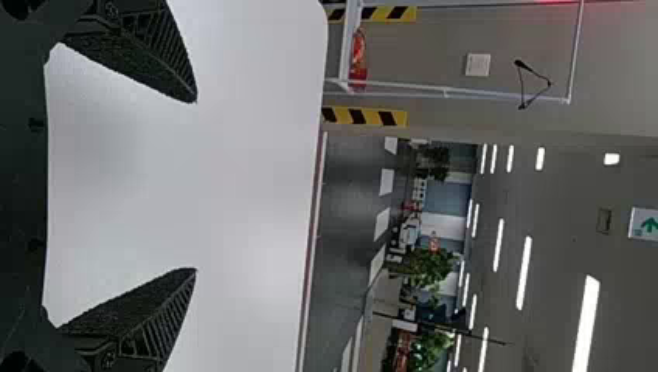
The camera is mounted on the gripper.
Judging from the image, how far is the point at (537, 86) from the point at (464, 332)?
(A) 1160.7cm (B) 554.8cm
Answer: (B)
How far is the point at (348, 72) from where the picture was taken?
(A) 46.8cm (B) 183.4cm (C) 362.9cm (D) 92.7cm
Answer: (B)
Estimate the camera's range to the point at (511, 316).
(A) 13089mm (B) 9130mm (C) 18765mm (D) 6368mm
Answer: (D)
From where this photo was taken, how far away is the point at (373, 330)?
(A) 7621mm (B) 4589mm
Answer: (A)
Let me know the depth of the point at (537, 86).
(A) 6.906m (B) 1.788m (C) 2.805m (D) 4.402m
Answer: (B)
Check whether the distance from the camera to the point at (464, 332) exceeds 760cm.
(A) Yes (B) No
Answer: (B)
